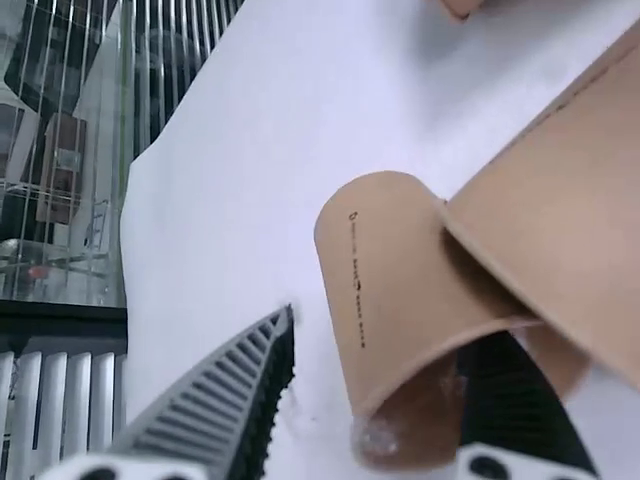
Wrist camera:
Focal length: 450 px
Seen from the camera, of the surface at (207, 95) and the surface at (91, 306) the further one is the surface at (91, 306).
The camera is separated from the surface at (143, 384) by 0.428 metres.
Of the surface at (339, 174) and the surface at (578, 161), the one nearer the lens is the surface at (578, 161).
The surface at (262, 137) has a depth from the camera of 0.315 metres.
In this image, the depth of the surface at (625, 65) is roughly 0.087 metres.
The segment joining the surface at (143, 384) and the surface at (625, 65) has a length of 0.443 metres.
